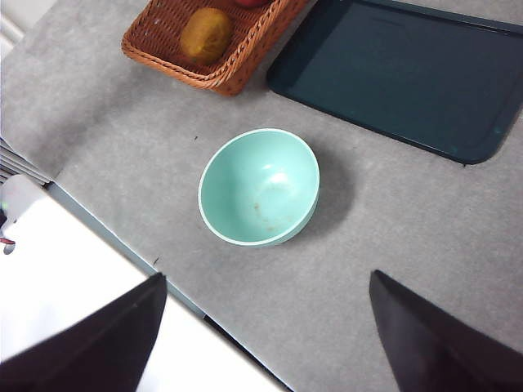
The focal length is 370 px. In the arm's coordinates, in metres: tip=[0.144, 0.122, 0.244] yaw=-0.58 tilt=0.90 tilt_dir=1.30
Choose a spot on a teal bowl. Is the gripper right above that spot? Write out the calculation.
Teal bowl: pixel (258, 189)
Where the gripper would land: (360, 347)
Gap right in the picture ≈ -0.091 m
Gap up in the picture ≈ 0.159 m
Picture right, in the arm's axes = (cos(yaw), sin(yaw)) = (cos(-0.58), sin(-0.58)) = (0.836, -0.548)
Picture up, in the arm's axes = (-sin(yaw), cos(yaw)) = (0.548, 0.836)
Move = gap right * picture right + gap up * picture up = -0.091 * (0.836, -0.548) + 0.159 * (0.548, 0.836) = (0.011, 0.183) m
Goal = tip + move = (0.144, 0.122) + (0.011, 0.183) = (0.155, 0.305) m
Length of the move = sqrt(0.011^2 + 0.183^2) = 0.183 m
Lined up (within 0.02 m)? 0.183 >= 0.02, so no
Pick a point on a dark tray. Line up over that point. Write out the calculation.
Dark tray: pixel (429, 77)
Where the gripper would land: (360, 347)
Gap right in the picture ≈ 0.098 m
Gap up in the picture ≈ 0.259 m
Picture right, in the arm's axes = (cos(yaw), sin(yaw)) = (cos(-0.58), sin(-0.58)) = (0.836, -0.548)
Picture up, in the arm's axes = (-sin(yaw), cos(yaw)) = (0.548, 0.836)
Move = gap right * picture right + gap up * picture up = 0.098 * (0.836, -0.548) + 0.259 * (0.548, 0.836) = (0.224, 0.163) m
Goal = tip + move = (0.144, 0.122) + (0.224, 0.163) = (0.368, 0.285) m
Length of the move = sqrt(0.224^2 + 0.163^2) = 0.277 m
Lined up already (within 0.02 m)? 0.277 >= 0.02, so no
